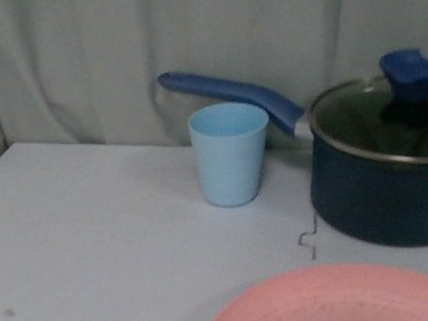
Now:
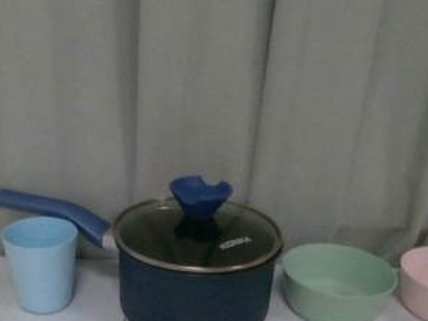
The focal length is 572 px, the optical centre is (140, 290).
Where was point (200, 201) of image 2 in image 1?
[415, 79]
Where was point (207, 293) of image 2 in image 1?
[416, 187]
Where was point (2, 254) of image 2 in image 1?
[186, 144]
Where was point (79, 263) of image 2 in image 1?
[267, 153]
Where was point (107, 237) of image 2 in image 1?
[301, 124]
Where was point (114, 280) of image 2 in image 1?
[306, 172]
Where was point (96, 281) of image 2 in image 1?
[284, 173]
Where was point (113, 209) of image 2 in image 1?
[308, 92]
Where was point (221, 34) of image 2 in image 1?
out of view
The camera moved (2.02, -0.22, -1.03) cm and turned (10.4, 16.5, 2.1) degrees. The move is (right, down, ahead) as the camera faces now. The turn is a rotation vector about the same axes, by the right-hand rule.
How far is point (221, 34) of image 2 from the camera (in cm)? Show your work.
Same point in image 1: out of view, so can't triangulate
Depth ≈ 53.8 cm
